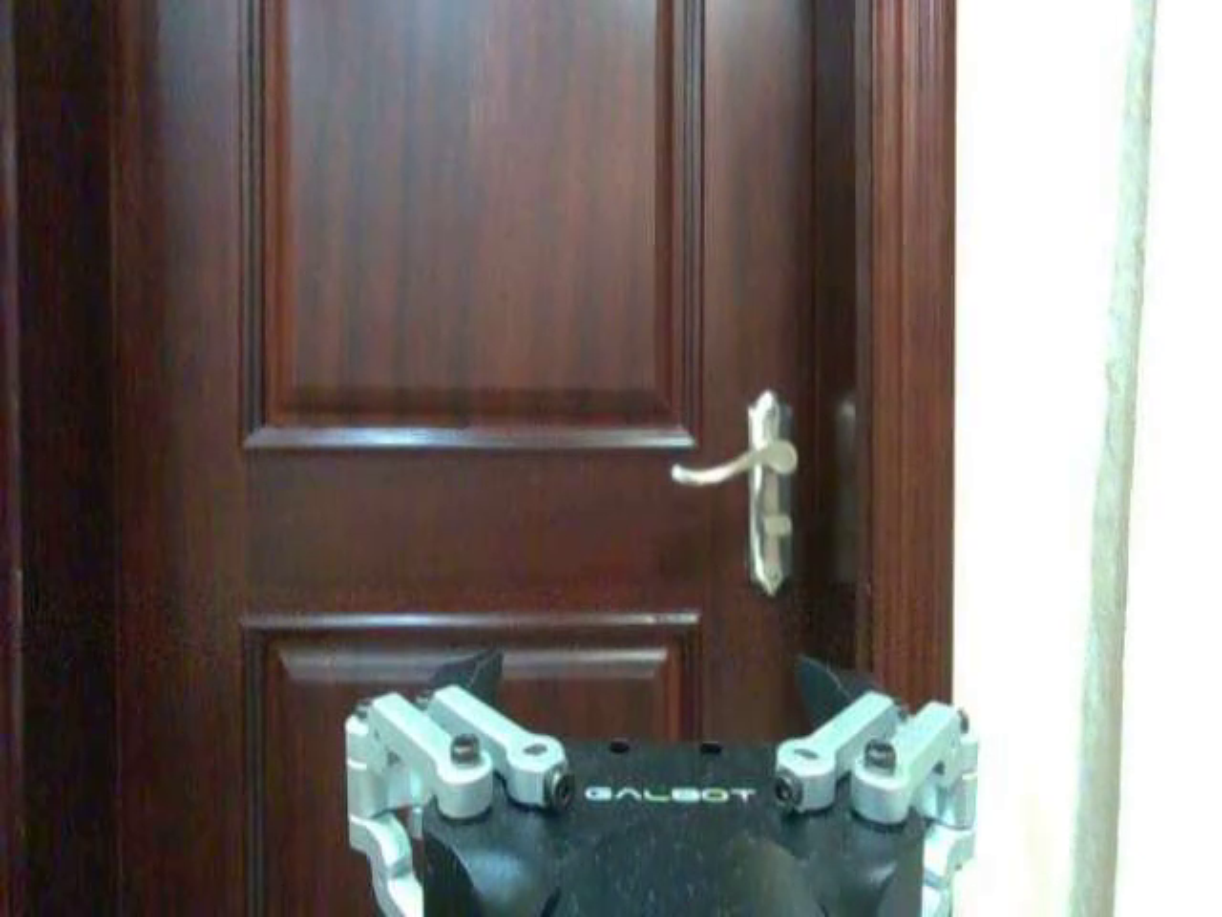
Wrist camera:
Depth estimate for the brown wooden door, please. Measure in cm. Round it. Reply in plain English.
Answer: That's 60cm.
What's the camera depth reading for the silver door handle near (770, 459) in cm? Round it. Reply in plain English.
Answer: Its depth is about 57cm.
